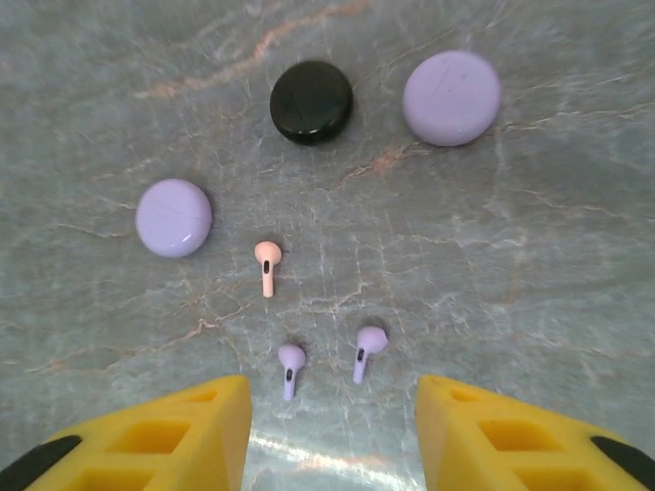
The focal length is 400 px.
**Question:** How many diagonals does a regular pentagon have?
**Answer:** A regular pentagon has five diagonals.

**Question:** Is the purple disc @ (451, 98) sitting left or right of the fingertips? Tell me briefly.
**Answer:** Confirmed: right.

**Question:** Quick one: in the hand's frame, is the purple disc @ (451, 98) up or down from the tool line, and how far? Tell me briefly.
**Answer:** Go 4.9 centimetres up.

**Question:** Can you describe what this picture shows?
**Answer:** Three rounded discs, two purple and one black, and three loose earbuds, one pink and two purple, lie on a grey veined surface in front of your yellow gripper fingers.

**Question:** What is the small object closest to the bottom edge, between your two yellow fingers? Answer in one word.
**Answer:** Earbud

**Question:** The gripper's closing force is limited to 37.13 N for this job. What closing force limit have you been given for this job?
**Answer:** 37.13 N

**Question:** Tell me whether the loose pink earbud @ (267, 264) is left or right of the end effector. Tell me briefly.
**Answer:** Going by the photo, left.

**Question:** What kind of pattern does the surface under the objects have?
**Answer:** Marble-like veining

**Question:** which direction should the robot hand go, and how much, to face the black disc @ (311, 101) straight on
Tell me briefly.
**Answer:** 1.2 centimetres to the left and 4.5 centimetres up should do it.

